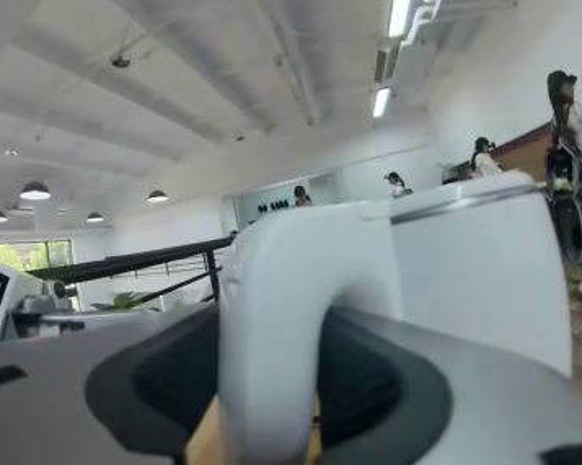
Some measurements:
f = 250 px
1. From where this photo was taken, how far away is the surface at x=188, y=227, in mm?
7233 millimetres
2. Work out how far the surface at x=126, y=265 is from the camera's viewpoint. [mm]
1191 millimetres
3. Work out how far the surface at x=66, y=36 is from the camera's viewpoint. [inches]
69 inches
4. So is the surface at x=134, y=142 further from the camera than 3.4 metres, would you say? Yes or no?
yes
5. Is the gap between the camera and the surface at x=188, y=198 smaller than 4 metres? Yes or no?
no
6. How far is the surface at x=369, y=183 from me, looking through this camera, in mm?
5817 millimetres
